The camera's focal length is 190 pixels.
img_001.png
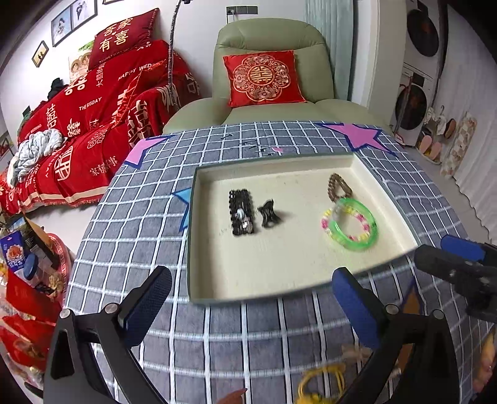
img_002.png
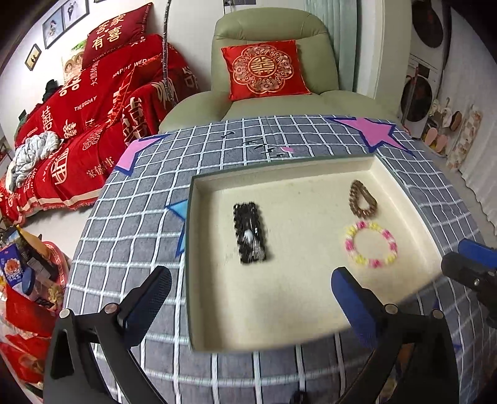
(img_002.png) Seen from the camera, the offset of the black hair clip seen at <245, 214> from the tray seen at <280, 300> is 1.3 in to the left, 3.2 in up and 2.2 in forward.
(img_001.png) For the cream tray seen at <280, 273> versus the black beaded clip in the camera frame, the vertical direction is down.
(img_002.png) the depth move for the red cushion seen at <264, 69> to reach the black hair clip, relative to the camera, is closer
